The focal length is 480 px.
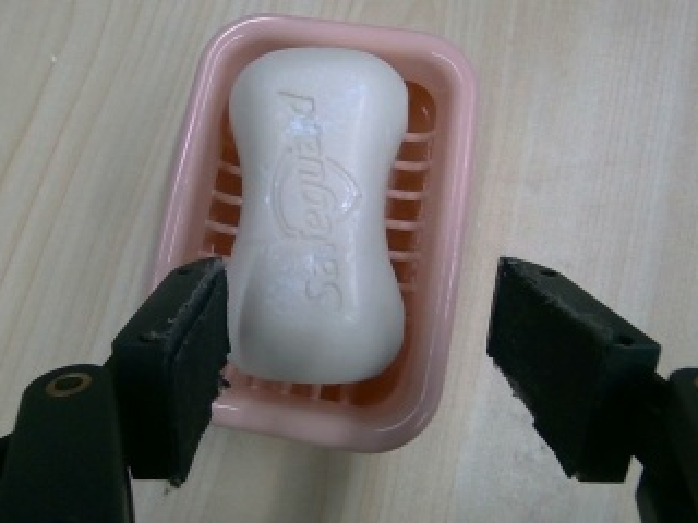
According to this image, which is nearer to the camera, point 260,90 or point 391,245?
point 260,90

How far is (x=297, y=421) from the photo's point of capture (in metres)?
0.126

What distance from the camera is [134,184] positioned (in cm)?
16.5

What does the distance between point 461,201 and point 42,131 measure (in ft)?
0.499

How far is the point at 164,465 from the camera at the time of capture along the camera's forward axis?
70mm

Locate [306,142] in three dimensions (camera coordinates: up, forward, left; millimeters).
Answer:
(30, 119, 11)

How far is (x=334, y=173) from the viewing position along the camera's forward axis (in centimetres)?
11.9

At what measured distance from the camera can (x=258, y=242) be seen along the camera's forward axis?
0.116 meters

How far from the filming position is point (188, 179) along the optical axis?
0.444ft

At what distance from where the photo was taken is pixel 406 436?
12.7cm

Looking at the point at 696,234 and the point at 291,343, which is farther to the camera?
the point at 696,234

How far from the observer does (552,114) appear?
0.565 feet

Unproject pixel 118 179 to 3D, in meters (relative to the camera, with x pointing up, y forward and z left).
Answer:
(0.030, 0.166, 0.083)

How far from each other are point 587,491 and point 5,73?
252 millimetres

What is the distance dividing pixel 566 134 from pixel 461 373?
0.092m

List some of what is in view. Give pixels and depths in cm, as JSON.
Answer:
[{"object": "pink ribbed soap dish", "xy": [184, 197], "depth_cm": 13.5}]

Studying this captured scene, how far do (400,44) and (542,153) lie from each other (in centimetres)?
6.6

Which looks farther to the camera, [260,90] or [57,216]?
[57,216]
